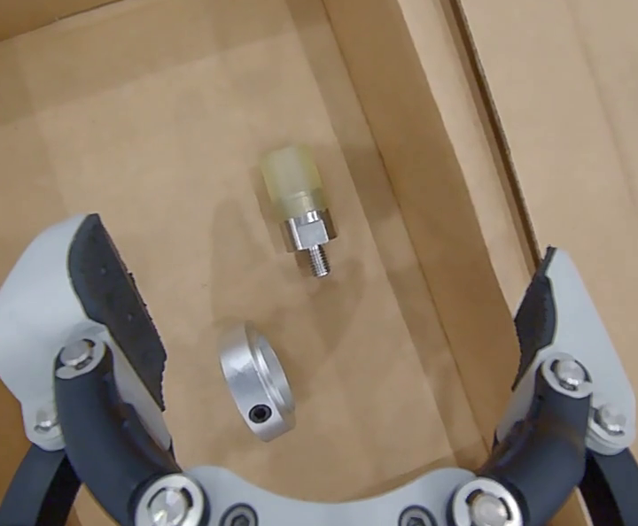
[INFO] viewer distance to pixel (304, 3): 0.20 metres
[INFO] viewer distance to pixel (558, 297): 0.10 metres
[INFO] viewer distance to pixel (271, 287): 0.21 metres
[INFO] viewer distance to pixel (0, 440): 0.18 metres
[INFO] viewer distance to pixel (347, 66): 0.21 metres
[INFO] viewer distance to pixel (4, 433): 0.19 metres
